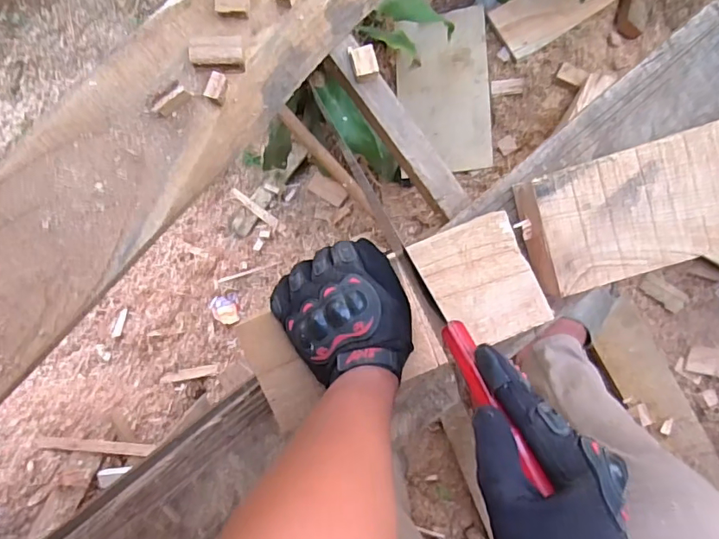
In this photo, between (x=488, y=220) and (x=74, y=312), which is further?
(x=74, y=312)

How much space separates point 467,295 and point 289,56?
0.323m

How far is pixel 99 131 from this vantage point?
0.554 metres

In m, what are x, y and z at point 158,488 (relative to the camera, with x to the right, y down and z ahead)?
(-0.225, 0.245, 0.573)

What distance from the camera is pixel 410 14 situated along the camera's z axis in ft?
3.357

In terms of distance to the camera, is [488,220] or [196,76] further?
[196,76]

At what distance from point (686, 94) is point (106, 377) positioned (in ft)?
4.411

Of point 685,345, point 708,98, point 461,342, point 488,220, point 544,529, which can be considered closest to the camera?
point 544,529

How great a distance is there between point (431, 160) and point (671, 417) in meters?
0.937

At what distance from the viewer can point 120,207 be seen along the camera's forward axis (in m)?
0.559

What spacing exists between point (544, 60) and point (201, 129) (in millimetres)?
979

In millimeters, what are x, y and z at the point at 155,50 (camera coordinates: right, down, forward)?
(-222, -238, 556)

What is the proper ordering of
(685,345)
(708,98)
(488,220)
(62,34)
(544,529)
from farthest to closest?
(62,34) → (685,345) → (708,98) → (488,220) → (544,529)

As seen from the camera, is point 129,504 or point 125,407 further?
point 125,407

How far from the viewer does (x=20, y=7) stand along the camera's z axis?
183.8cm

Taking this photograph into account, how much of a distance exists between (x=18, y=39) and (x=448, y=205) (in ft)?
6.475

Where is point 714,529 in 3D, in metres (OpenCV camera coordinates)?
(0.365, 0.268, 0.527)

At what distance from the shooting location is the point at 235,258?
1386 millimetres

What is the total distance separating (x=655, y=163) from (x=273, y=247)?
1.037 meters

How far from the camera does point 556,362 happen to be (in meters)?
0.914

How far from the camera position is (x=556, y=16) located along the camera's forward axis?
49.02 inches

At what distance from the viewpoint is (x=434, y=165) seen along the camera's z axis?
582mm

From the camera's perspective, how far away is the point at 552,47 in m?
1.236
